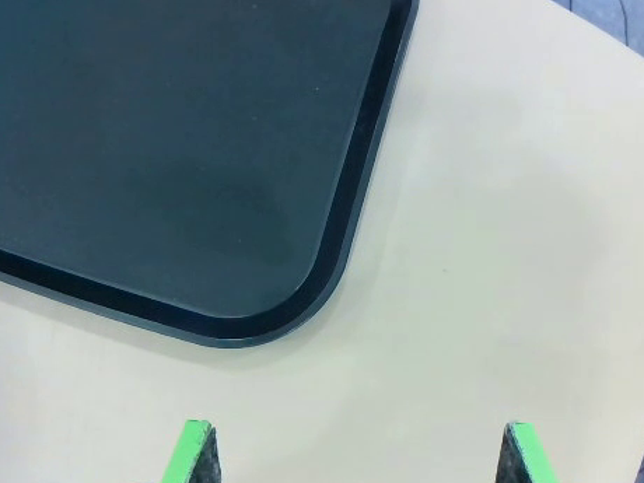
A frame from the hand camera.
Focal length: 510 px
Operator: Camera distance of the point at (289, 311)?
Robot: 25.2 centimeters
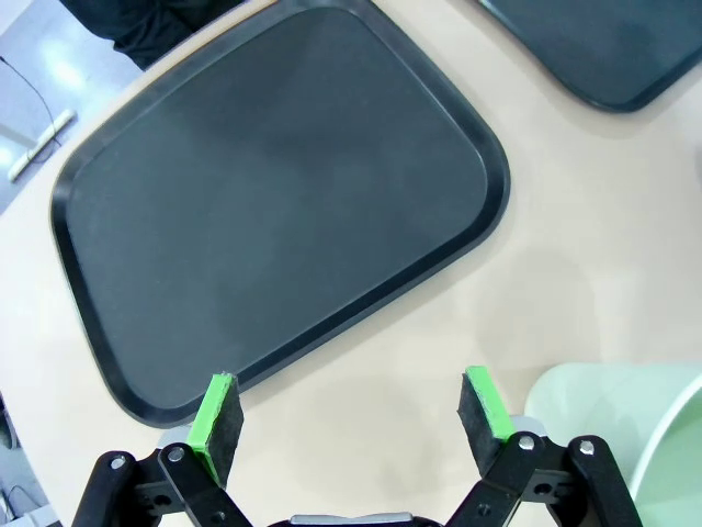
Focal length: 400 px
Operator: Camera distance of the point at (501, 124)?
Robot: 26.7 centimeters
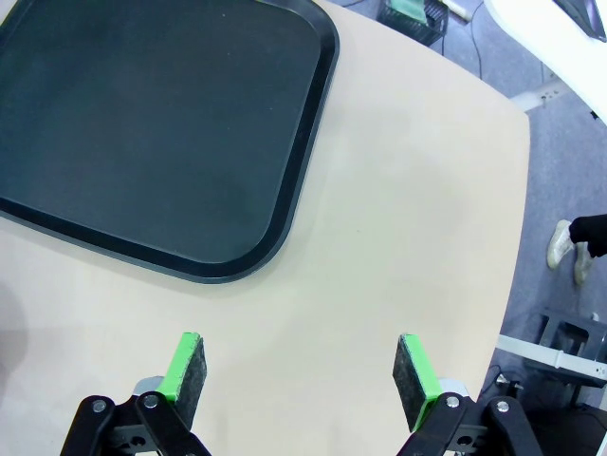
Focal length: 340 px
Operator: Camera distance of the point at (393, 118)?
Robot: 29.4 centimeters
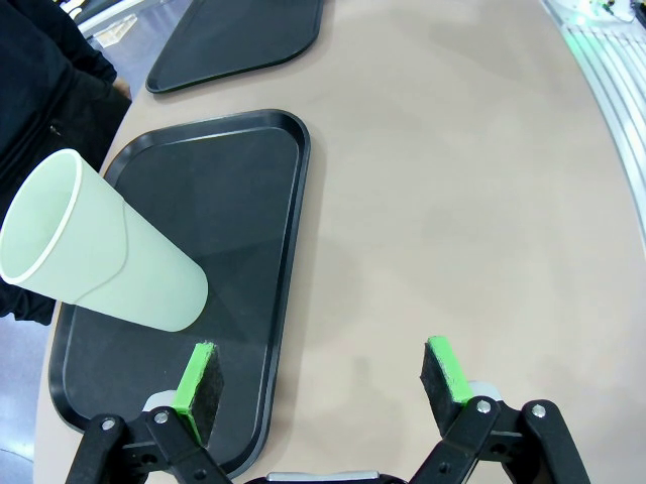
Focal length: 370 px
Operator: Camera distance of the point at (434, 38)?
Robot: 36.2 centimeters
